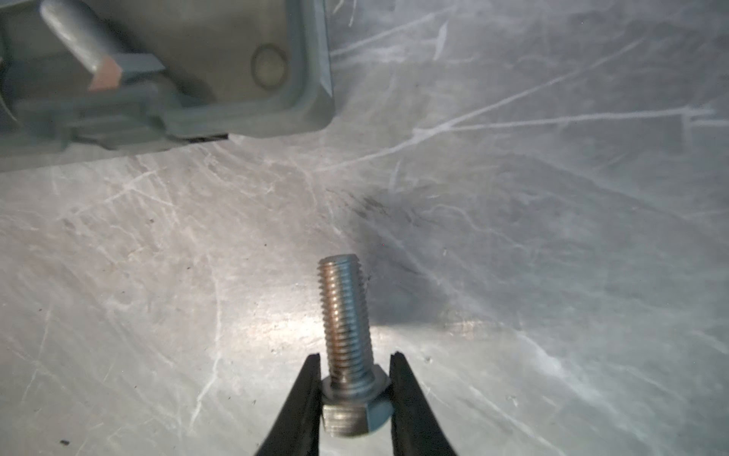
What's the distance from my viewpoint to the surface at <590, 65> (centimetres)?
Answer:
8.8
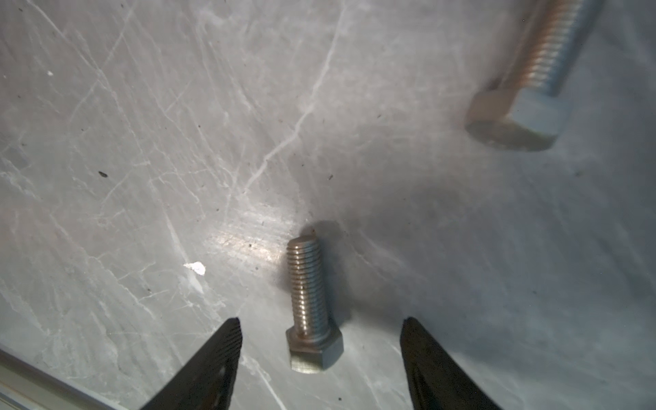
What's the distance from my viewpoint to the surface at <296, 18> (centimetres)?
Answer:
9.3
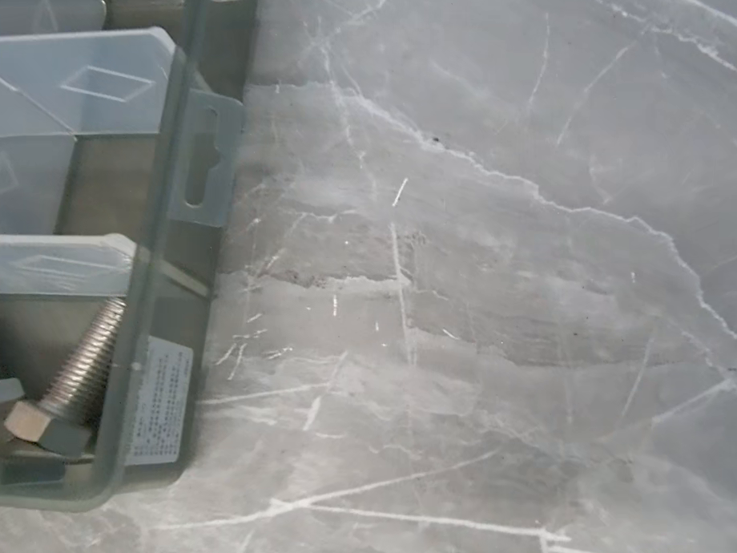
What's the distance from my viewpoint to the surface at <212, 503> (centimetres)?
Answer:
19.3
